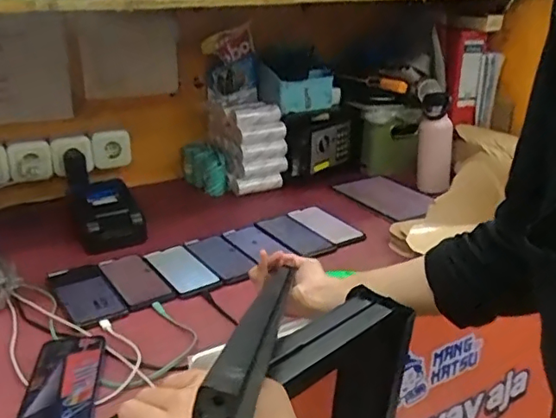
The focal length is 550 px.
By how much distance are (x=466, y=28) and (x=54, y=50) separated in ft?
2.867

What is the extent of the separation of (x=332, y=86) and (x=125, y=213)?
22.15 inches

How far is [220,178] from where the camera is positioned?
1228 millimetres

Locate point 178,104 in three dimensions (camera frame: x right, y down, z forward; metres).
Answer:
(-0.236, -0.248, 1.298)

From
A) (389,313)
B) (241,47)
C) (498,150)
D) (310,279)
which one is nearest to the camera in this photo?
(389,313)

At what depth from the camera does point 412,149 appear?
51.93 inches

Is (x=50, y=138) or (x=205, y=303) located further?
(x=50, y=138)

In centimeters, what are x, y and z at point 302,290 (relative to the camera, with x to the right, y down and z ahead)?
(2.7, 8.9, 59.5)

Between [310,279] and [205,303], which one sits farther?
[205,303]

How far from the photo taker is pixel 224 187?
1.231 metres

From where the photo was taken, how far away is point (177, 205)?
114.8cm

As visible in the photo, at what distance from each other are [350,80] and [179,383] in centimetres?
102.0

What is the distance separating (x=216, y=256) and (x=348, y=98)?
51.9cm

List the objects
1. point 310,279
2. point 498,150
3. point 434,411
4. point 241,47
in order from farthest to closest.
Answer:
point 241,47, point 498,150, point 434,411, point 310,279

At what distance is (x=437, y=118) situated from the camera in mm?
1177

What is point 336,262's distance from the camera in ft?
3.190

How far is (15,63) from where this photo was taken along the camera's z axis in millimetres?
1089

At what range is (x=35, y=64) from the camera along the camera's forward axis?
1.128 m

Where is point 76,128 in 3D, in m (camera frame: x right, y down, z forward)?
(-0.430, -0.172, 1.168)

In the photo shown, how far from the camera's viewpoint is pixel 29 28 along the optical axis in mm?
1044

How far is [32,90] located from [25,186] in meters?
0.206

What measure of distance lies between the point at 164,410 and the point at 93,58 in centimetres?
95.1

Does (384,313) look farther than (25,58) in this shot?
No
